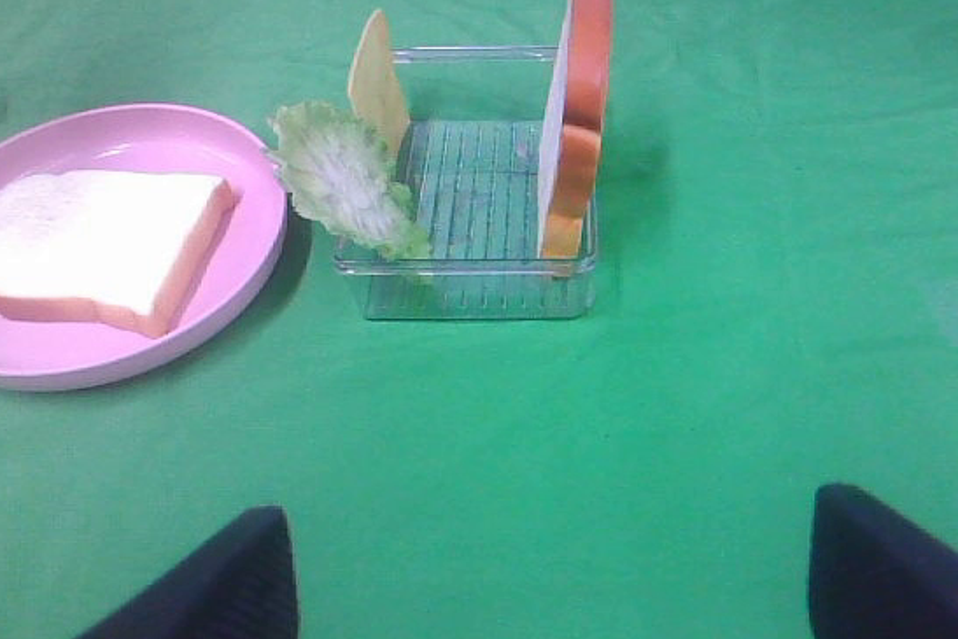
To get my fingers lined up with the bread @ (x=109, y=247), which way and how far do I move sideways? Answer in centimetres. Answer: left by 22.1 cm
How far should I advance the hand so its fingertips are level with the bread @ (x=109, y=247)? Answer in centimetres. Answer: 35.5 cm
